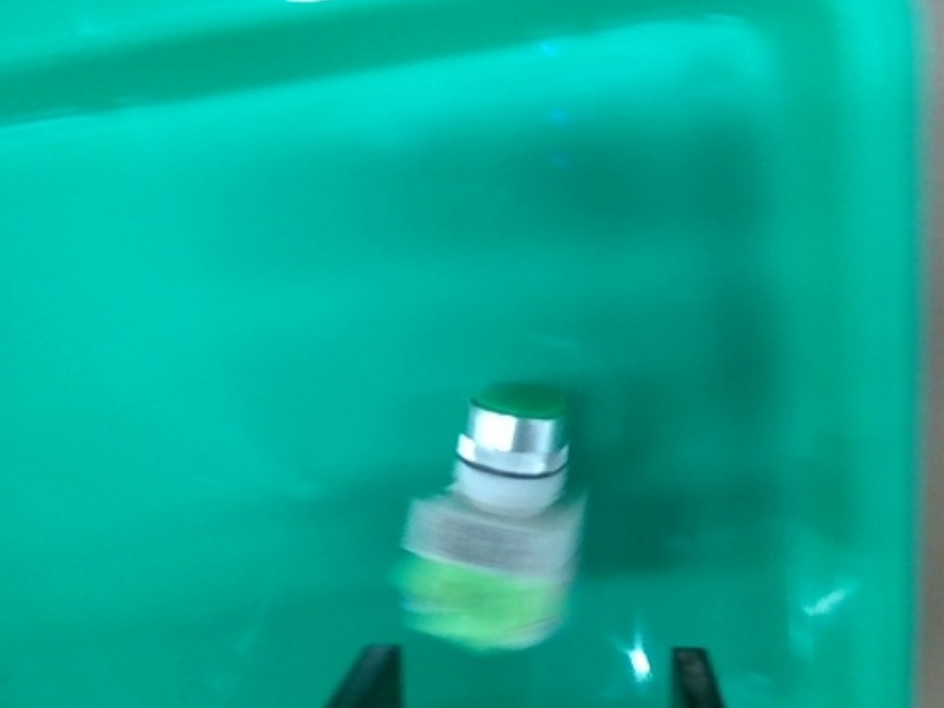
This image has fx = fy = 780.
The hand-frame displacement from the fingertips to the green tray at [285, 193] is 6.6 cm to the left, 11.0 cm up and 4.4 cm forward.
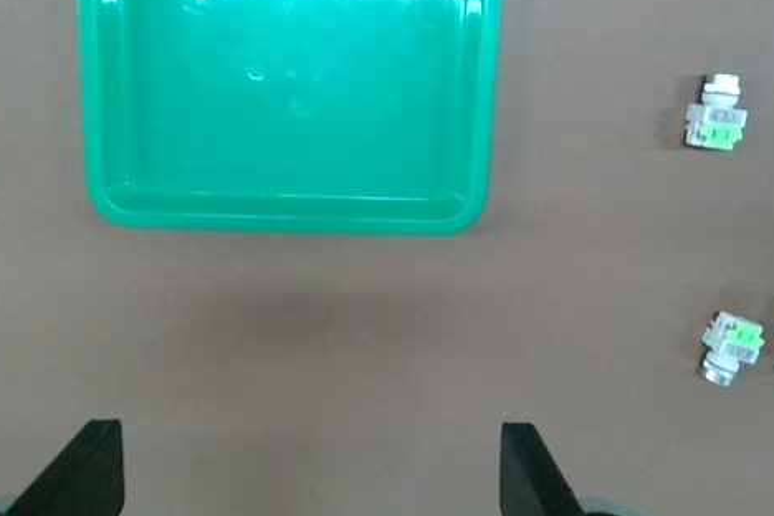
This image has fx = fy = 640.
The hand-frame displacement from the fingertips to the green tray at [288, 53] is 4.5 cm to the left, 14.7 cm up and 38.8 cm forward.
